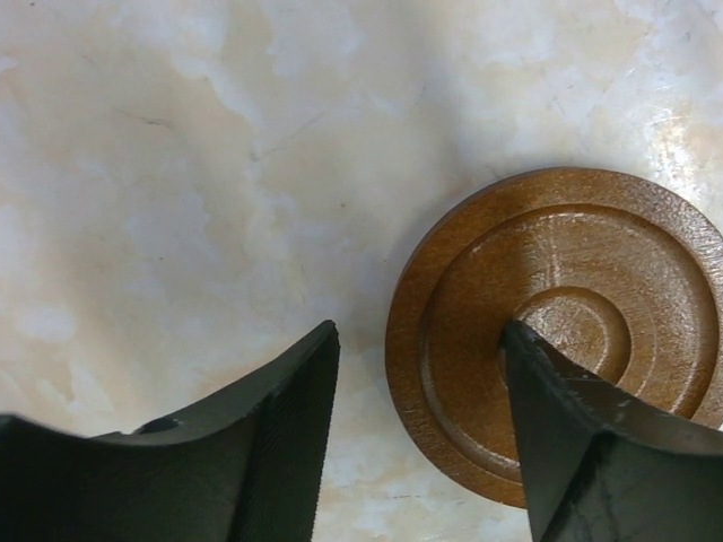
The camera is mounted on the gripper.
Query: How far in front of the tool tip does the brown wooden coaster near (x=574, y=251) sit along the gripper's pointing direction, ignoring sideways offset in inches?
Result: 0.6 in
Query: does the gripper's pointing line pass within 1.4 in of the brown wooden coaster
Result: no
